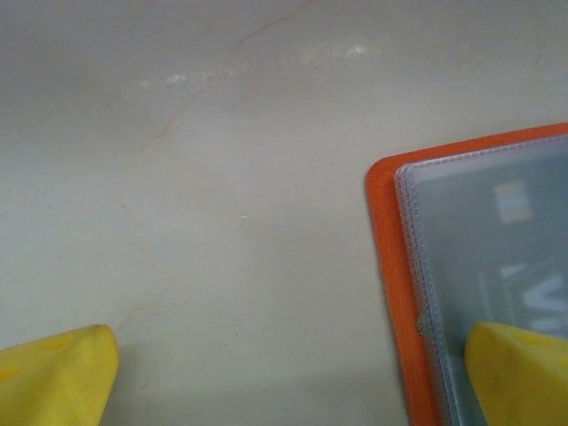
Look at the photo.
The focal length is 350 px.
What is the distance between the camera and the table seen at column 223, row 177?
The camera is 10.9 cm from the table seen at column 223, row 177.
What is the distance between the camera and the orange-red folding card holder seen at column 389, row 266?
The camera is 10.5 cm from the orange-red folding card holder seen at column 389, row 266.
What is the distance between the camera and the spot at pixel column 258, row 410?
The camera is 10.4 cm from the spot at pixel column 258, row 410.
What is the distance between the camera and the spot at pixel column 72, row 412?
The camera is 7.7 cm from the spot at pixel column 72, row 412.
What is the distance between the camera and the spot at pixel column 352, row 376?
The camera is 10.4 cm from the spot at pixel column 352, row 376.
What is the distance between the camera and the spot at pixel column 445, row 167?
The camera is 10.7 cm from the spot at pixel column 445, row 167.
